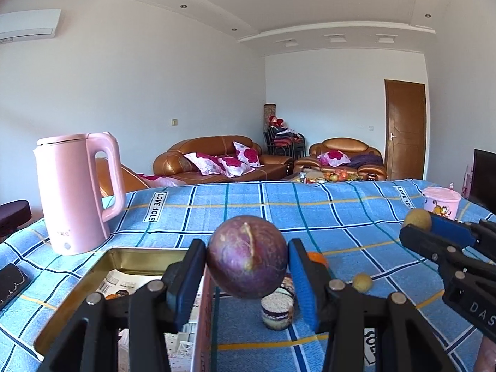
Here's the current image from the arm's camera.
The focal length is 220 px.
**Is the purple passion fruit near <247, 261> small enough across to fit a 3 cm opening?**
Nope

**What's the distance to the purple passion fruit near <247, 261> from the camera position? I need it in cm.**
10 cm.

